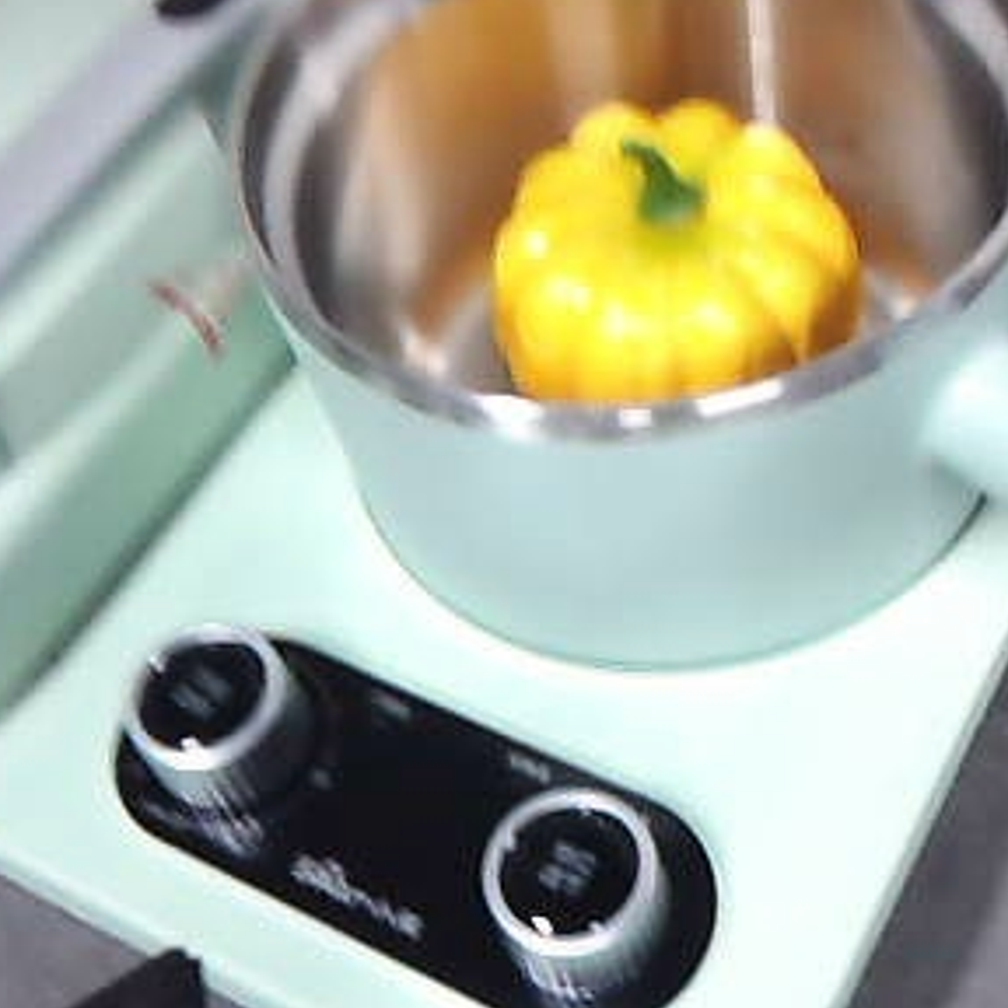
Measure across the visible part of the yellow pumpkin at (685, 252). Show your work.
True size ~ 7.8 cm
Endpoints: (492, 261), (859, 244)
Size in the image = sqrt((859 - 492)**2 + (261 - 244)**2) = 367 px
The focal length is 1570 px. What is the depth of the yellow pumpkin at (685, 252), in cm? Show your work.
Depth = focal length * true size / size in the image = 1570 * 7.8 / 367 = 33.4 cm
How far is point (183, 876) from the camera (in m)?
0.317
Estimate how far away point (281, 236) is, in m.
0.306
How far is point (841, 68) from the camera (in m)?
0.339
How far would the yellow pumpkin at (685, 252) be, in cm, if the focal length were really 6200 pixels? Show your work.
Depth = focal length * true size / size in the image = 6200 * 7.8 / 367 = 131.8 cm
